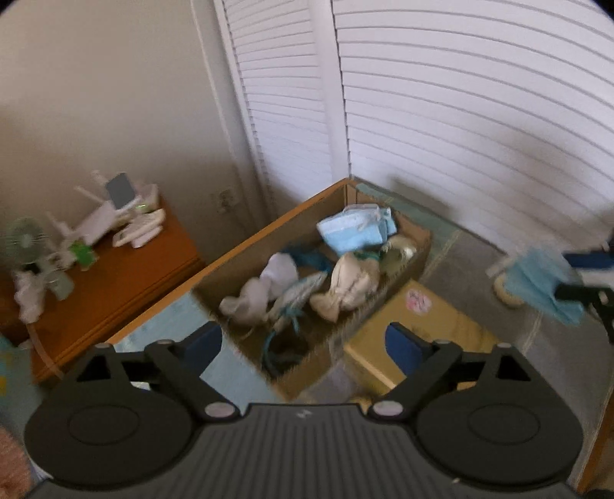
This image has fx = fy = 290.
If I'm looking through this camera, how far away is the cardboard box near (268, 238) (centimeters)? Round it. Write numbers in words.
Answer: thirty-one centimetres
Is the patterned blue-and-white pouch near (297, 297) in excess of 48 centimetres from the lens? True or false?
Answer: false
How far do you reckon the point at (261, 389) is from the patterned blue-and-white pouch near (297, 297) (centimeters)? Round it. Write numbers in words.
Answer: ten centimetres
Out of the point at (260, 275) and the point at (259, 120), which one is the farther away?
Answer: the point at (259, 120)
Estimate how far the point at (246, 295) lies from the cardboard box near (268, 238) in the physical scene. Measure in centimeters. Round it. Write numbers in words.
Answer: seven centimetres
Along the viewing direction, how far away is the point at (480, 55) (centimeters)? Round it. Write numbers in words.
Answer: twenty-one centimetres
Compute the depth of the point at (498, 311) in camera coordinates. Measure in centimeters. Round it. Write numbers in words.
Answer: twenty-six centimetres
